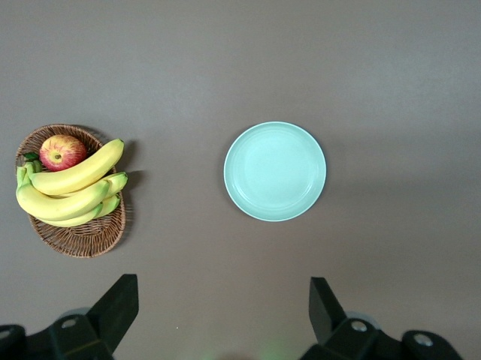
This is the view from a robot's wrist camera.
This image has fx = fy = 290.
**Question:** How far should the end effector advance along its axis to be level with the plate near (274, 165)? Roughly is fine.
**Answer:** 43cm

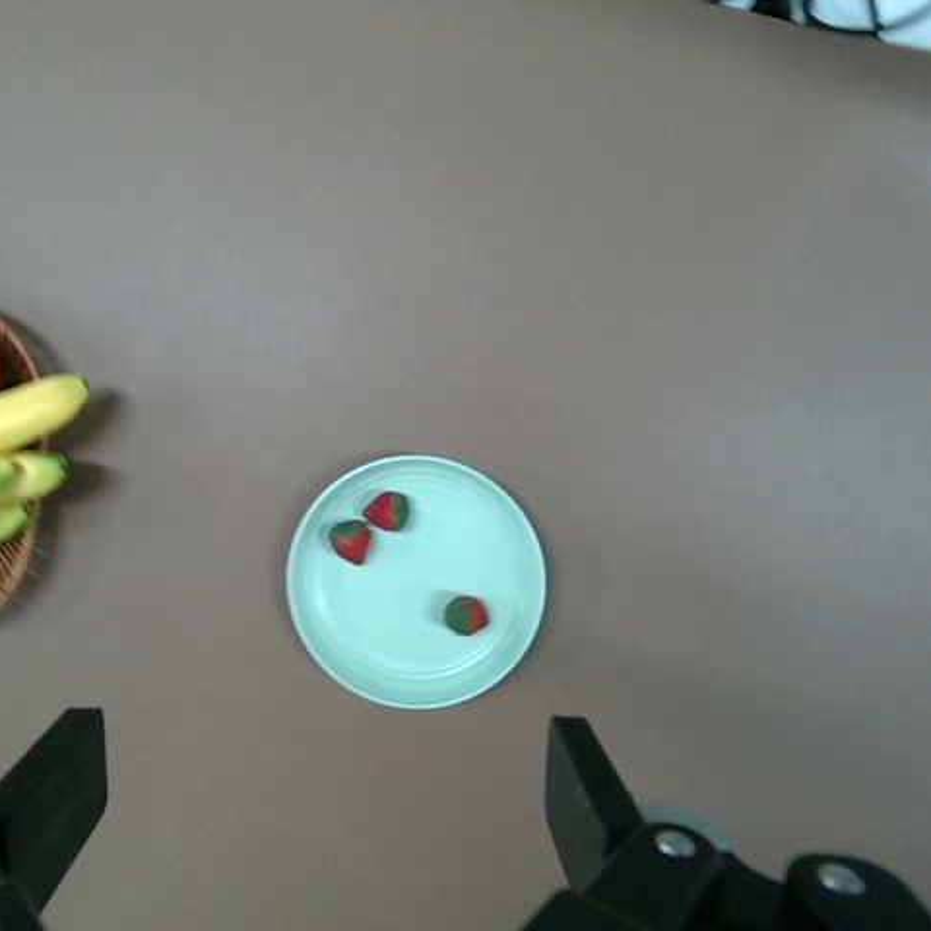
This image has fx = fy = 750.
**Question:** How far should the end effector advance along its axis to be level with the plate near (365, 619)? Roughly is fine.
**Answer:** 43cm

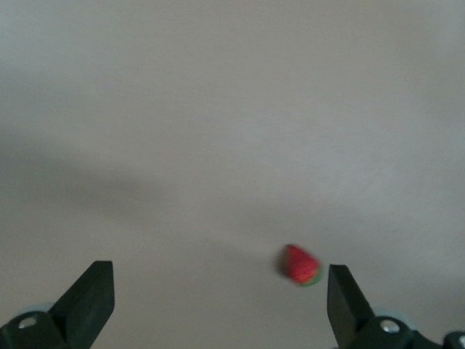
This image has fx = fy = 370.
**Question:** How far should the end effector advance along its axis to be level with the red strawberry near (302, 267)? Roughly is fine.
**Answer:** 16cm

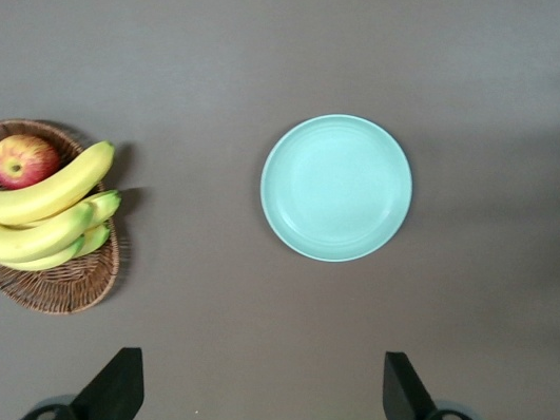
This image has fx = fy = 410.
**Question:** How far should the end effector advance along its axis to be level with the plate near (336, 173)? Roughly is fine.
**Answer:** 40cm

